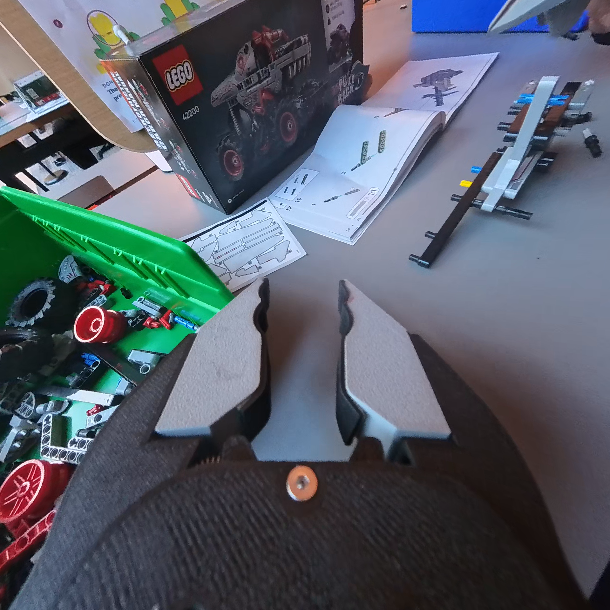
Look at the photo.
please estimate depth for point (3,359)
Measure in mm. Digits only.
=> 183
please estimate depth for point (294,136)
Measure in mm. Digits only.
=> 311
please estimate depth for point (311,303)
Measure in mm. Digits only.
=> 207
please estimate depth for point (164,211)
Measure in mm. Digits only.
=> 339
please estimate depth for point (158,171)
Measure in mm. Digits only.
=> 409
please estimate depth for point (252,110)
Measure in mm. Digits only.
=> 262
